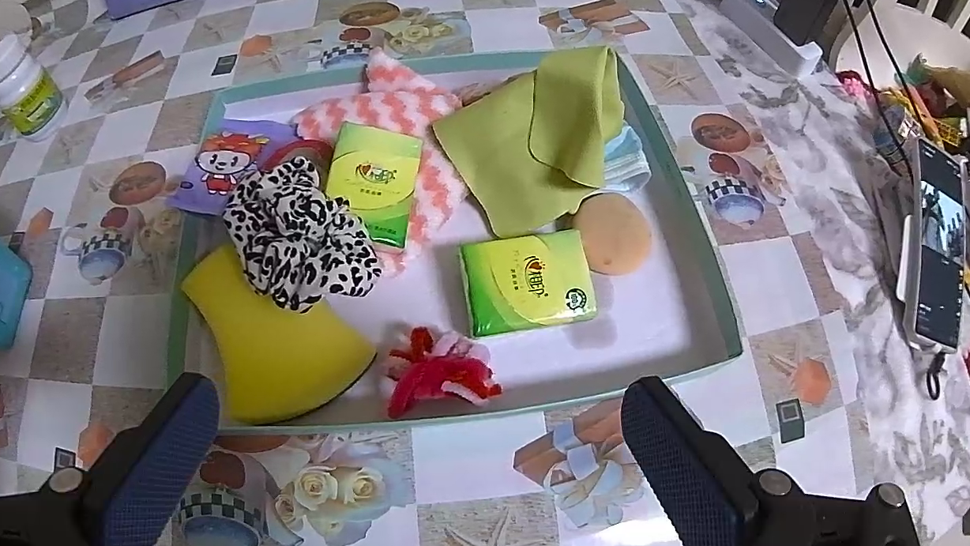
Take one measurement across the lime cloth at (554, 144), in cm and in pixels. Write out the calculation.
True span ~ 7.3 cm
Edge pixels: (515, 79), (585, 196)
Apparent span = sqrt((585 - 515)**2 + (196 - 79)**2) = 136 px
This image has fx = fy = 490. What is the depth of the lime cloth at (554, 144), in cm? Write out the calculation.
Depth = focal length * true span / apparent span = 490 * 7.3 / 136 = 26.3 cm
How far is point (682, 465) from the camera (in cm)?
7.4
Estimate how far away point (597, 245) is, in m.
0.25
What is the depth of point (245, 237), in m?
0.22
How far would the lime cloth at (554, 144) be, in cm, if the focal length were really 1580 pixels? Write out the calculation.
Depth = focal length * true span / apparent span = 1580 * 7.3 / 136 = 84.8 cm
